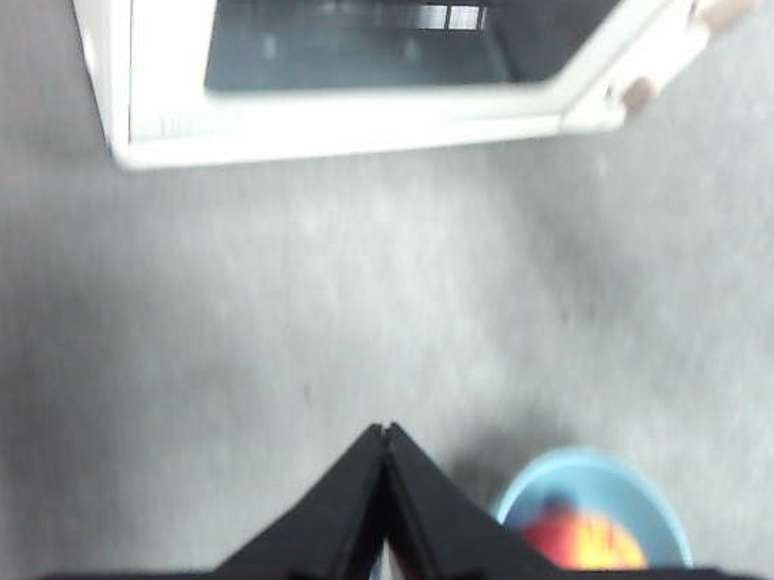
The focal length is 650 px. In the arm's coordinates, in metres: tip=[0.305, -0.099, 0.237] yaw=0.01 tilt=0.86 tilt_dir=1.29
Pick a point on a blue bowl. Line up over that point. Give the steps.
Blue bowl: at (580, 477)
Spot straight below the gripper: (235, 570)
Offset right in the image ≈ 0.183 m
Offset up in the image ≈ 0.050 m
Image right, in the arm's axes = (cos(yaw), sin(yaw)) = (cos(0.01), sin(0.01)) = (1.000, 0.010)
Image up, in the arm's axes = (-sin(yaw), cos(yaw)) = (-0.010, 1.000)
Move = offset right × image right + offset up × image up = 0.183 × (1.000, 0.010) + 0.050 × (-0.010, 1.000) = (0.182, 0.052) m
New position = tip + move = (0.305, -0.099) + (0.182, 0.052) = (0.487, -0.047) m
Length of the move = √(0.182² + 0.052²) = 0.189 m
Lined up to begin with (within 0.02 m)? 0.189 ≥ 0.02, so no
